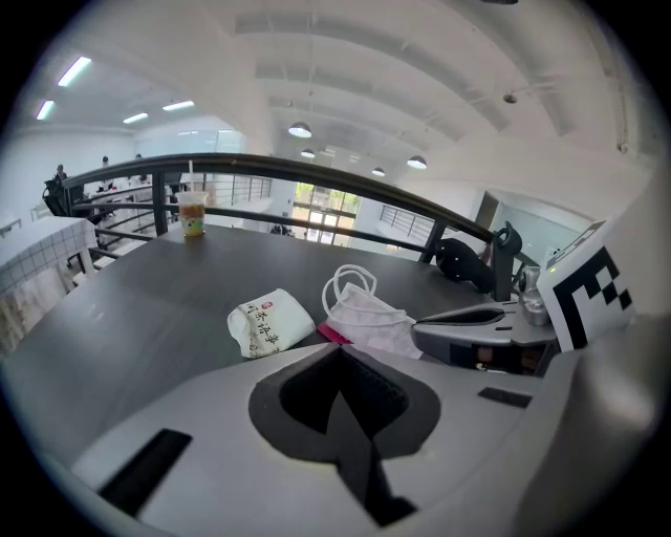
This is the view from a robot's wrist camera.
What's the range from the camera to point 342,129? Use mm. approx. 4773 mm
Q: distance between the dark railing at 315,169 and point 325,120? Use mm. approx. 6212 mm
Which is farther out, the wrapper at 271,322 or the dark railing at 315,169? the dark railing
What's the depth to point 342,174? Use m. approx. 0.565 m
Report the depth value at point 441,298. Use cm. approx. 39.1 cm
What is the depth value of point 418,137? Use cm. approx. 406.2 cm
